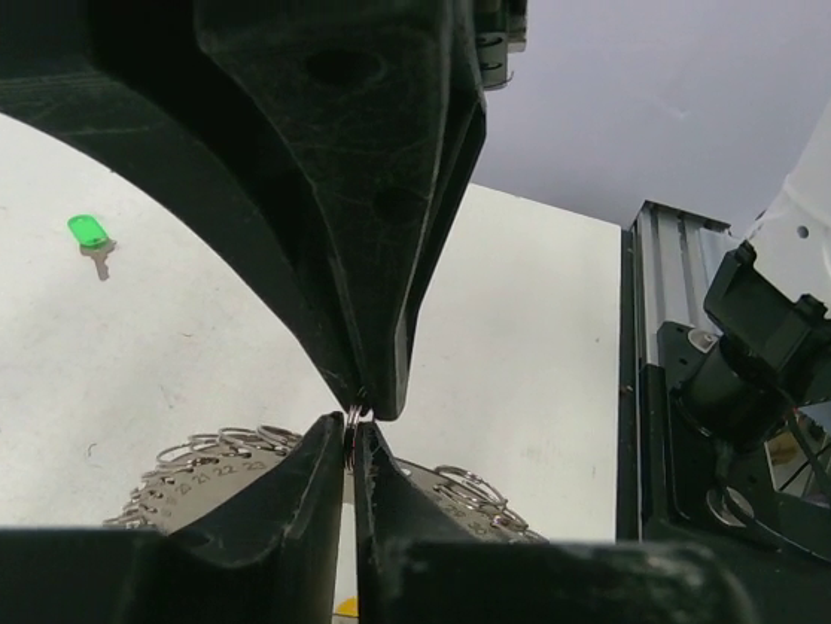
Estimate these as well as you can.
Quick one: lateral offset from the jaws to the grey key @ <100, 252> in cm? left by 21.4
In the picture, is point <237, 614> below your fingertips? yes
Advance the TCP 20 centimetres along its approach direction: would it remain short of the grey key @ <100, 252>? yes
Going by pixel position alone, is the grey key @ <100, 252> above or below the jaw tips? above
